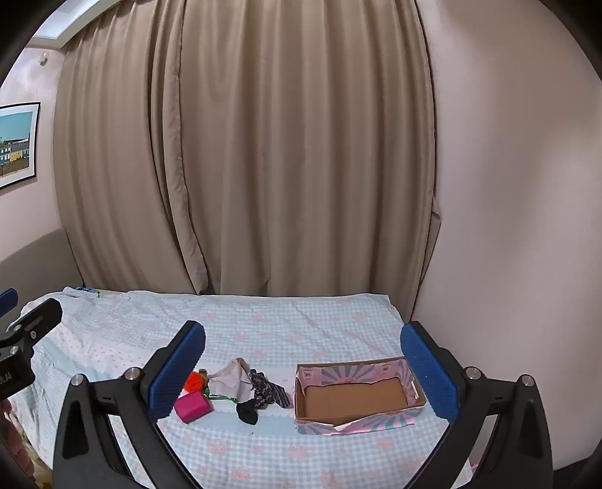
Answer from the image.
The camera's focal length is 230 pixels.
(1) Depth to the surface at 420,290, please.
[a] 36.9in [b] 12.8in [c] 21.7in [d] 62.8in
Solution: a
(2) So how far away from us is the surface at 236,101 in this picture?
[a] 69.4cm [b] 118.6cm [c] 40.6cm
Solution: a
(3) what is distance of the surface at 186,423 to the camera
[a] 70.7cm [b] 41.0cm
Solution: b
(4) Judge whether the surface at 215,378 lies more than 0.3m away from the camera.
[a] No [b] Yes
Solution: b
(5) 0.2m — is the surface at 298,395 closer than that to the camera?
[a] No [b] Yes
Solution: a
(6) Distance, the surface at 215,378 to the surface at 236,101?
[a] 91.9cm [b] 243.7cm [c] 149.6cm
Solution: a
